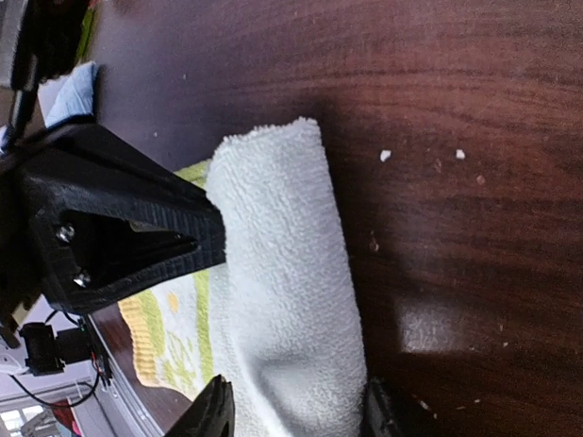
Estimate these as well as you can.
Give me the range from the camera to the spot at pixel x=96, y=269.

Depth: 10.8 cm.

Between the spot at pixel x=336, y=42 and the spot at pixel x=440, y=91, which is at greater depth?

Looks like the spot at pixel x=336, y=42.

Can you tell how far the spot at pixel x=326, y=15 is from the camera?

Maybe 9.2 cm.

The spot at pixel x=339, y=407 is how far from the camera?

About 7.8 cm.

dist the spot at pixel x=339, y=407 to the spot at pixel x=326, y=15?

12.1 cm or so.

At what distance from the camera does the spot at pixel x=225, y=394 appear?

7.9 cm or so.

